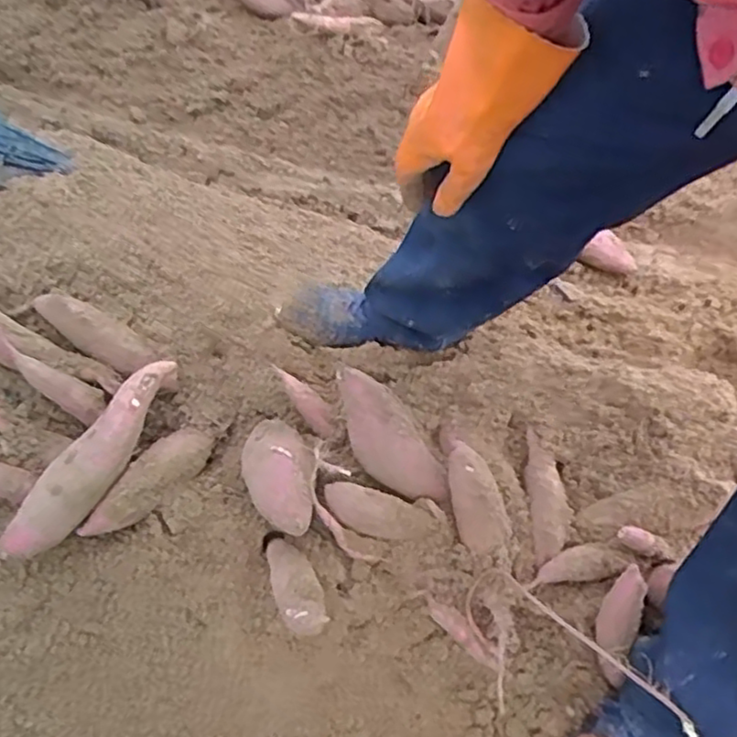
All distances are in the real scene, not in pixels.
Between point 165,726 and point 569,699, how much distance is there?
456 millimetres

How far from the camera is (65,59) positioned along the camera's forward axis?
1378 millimetres

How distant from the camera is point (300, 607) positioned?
2.074ft

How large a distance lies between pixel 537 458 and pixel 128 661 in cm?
54.5

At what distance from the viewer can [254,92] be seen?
4.562 ft

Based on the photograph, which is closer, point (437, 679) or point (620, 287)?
point (437, 679)

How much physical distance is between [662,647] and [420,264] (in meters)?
0.50

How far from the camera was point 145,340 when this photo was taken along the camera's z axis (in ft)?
3.04

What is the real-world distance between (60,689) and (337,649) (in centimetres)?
32.9

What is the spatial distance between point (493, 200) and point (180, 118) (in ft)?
3.02

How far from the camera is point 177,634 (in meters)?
0.78

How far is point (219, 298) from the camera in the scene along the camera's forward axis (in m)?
0.99

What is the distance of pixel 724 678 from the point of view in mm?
643

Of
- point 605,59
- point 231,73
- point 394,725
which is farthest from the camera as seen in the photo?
point 231,73

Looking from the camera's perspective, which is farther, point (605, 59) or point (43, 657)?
point (43, 657)

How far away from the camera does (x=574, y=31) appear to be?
0.55m

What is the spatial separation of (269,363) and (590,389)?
1.378ft

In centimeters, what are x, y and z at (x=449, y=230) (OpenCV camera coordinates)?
(8.5, -14.6, 75.1)

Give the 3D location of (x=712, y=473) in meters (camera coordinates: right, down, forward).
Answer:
(0.401, 0.124, 0.843)

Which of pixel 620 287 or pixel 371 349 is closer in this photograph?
pixel 371 349

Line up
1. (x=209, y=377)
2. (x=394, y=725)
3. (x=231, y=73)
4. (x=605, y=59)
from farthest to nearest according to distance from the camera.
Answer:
(x=231, y=73) → (x=209, y=377) → (x=394, y=725) → (x=605, y=59)

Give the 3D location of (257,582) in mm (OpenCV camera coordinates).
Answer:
(-127, 246, 788)

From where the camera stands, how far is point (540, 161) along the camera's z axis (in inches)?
25.08
